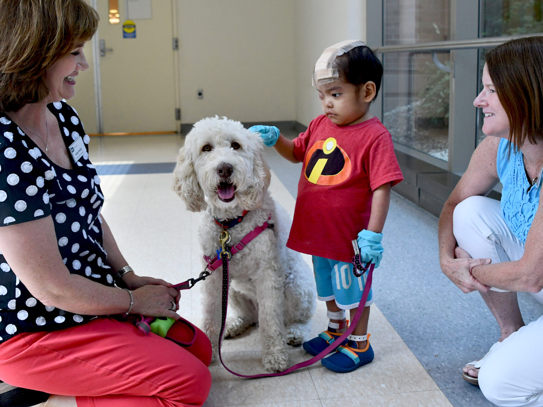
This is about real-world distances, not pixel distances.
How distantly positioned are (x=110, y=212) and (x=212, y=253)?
7.23 ft

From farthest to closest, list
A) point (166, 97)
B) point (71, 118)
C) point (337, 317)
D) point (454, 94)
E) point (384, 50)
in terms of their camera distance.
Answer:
1. point (166, 97)
2. point (384, 50)
3. point (454, 94)
4. point (337, 317)
5. point (71, 118)

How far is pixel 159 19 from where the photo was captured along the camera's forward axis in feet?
27.2

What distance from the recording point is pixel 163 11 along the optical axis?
8281 mm

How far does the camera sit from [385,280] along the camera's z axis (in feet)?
8.10

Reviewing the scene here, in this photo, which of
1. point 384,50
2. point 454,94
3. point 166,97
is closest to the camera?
point 454,94

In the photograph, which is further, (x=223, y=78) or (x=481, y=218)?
(x=223, y=78)

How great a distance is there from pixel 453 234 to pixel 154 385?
39.5 inches

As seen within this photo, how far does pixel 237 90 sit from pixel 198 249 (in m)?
6.15

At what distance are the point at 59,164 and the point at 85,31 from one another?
35 centimetres

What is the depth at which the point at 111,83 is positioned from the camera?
8.44 meters

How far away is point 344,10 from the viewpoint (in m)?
5.09

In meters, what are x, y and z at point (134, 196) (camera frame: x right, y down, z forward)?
(-1.05, -0.05, 4.22)

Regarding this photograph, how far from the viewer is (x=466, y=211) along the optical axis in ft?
5.50

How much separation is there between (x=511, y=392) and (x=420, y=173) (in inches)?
90.8

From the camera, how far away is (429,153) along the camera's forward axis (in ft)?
13.5

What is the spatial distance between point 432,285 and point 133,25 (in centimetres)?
719

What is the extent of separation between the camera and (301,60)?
7952mm

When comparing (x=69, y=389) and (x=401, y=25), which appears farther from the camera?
(x=401, y=25)

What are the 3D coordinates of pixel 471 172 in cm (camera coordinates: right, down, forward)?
(65, -10, 176)

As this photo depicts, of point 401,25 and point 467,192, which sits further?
point 401,25

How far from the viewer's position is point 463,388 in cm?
163

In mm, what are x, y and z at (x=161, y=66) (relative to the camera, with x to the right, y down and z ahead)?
(-1697, -2108, 8484)
